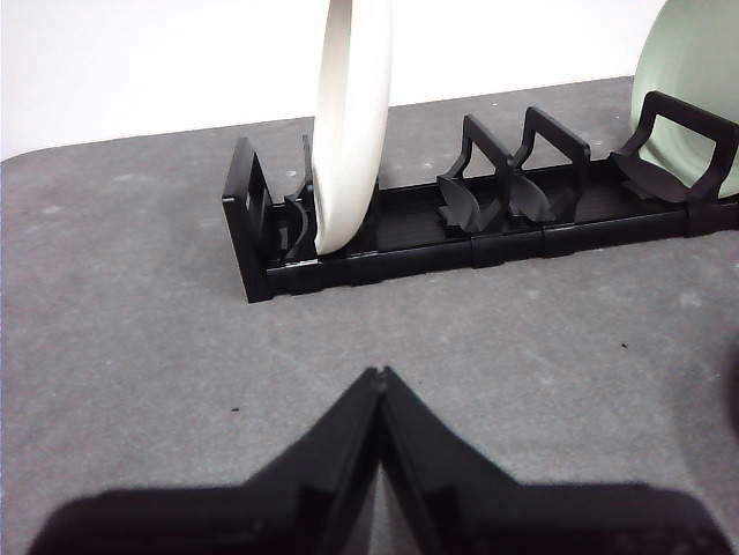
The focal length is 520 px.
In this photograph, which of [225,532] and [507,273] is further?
[507,273]

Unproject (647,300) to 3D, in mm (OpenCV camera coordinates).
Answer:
(167, 14, 328)

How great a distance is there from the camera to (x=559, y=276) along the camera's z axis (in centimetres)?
35.6

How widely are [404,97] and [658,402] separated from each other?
569 mm

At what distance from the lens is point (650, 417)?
0.833 feet

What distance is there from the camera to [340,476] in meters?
0.081

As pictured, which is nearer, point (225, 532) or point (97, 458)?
point (225, 532)

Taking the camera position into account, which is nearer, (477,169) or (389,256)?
(389,256)

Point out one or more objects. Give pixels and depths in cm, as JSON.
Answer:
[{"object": "rack", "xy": [485, 226], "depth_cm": 37.2}]

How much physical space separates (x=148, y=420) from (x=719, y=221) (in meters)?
0.398

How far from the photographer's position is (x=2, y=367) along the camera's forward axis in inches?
12.90

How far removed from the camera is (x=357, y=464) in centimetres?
9.1

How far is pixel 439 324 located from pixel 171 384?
0.531 ft

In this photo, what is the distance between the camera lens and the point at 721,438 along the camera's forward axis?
0.789 feet

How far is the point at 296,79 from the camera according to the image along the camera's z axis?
0.699m

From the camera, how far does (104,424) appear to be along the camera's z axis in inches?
11.06

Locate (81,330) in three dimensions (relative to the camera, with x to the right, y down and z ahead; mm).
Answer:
(-199, 35, 353)

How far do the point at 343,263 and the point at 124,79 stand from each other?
498mm
